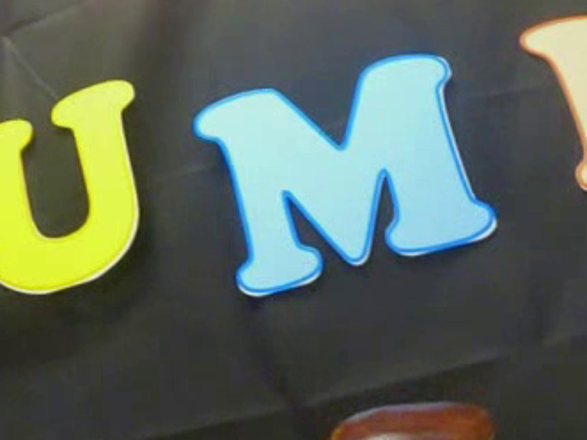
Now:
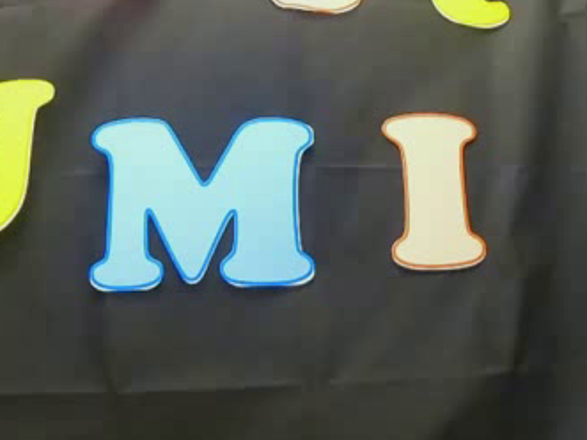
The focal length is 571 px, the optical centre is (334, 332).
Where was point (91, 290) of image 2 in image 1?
[243, 297]
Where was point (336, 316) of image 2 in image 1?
[531, 266]
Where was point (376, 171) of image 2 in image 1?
[531, 92]
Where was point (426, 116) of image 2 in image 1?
[564, 21]
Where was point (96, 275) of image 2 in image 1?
[245, 280]
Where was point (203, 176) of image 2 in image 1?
[336, 139]
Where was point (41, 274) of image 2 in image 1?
[182, 292]
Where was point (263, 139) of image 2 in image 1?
[392, 82]
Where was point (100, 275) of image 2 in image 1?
[250, 279]
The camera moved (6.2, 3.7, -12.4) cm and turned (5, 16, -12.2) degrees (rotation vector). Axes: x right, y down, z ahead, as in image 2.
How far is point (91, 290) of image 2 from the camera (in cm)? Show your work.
In image 1: (243, 297)
Lens distortion: too large to triangulate
Depth ~ 80.4 cm
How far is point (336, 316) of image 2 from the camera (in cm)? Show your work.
In image 1: (531, 266)
Lens distortion: too large to triangulate
Depth ~ 85.8 cm
